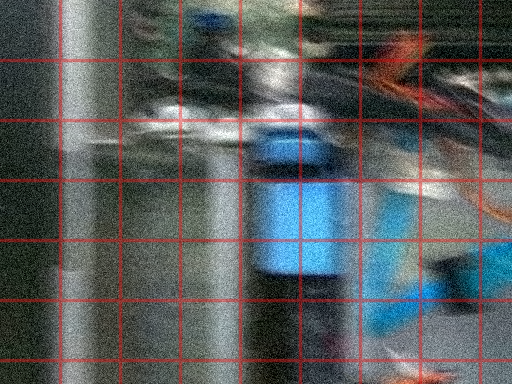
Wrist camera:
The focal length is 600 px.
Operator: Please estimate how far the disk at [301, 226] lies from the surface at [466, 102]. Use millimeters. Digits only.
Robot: 123
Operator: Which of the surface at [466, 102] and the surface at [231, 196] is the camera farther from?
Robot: surface at [466, 102]
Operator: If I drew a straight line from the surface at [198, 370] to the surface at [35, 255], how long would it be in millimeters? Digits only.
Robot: 188
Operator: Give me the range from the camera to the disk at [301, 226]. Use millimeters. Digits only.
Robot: 170
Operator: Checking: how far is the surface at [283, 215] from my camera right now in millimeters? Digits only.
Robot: 170
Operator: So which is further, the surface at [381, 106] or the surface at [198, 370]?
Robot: surface at [198, 370]
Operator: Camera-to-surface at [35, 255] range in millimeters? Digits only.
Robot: 156
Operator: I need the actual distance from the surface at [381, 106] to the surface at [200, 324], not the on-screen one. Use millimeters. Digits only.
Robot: 157
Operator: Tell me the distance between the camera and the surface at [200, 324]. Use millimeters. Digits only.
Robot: 324
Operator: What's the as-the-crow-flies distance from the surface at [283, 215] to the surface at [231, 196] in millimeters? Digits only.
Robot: 16
